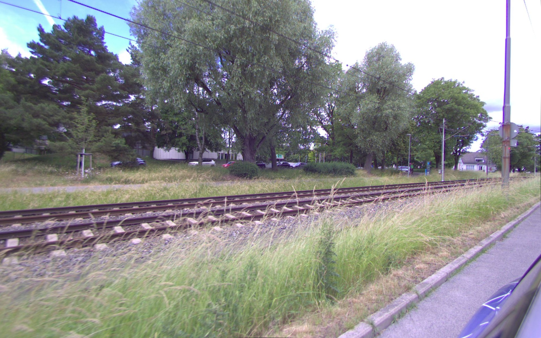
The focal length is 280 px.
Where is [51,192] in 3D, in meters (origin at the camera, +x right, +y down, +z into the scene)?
(-9.38, 1.11, 12.20)

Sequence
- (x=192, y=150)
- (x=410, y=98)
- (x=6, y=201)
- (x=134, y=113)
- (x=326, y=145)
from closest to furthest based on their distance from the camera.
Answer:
(x=6, y=201) < (x=134, y=113) < (x=410, y=98) < (x=326, y=145) < (x=192, y=150)

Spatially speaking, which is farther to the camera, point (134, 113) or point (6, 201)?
point (134, 113)

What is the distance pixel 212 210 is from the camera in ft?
29.3

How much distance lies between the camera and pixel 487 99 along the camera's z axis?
54.4m

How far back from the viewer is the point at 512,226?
22.1ft

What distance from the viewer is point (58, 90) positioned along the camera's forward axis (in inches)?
1029

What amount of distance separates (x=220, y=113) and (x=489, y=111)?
53.3 m

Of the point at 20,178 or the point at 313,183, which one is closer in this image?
the point at 20,178

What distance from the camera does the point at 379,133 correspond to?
38578 mm

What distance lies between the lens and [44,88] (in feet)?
75.3

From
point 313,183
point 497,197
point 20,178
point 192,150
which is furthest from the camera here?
point 192,150

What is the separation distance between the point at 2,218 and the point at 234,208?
239 inches

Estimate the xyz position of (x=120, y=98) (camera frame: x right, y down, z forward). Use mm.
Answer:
(-13365, -5897, 25516)

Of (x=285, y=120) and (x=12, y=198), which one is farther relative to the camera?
(x=285, y=120)

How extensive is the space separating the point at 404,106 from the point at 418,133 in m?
14.2

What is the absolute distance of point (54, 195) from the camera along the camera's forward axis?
12.2 metres

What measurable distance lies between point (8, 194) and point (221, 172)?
15583mm

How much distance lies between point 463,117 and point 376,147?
20.1m

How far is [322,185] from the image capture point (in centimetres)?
2170

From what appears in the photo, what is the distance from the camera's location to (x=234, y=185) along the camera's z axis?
18233 mm

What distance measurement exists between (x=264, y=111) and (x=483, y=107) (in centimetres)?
4186

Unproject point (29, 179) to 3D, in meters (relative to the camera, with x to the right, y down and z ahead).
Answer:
(-14.22, 0.82, 16.76)
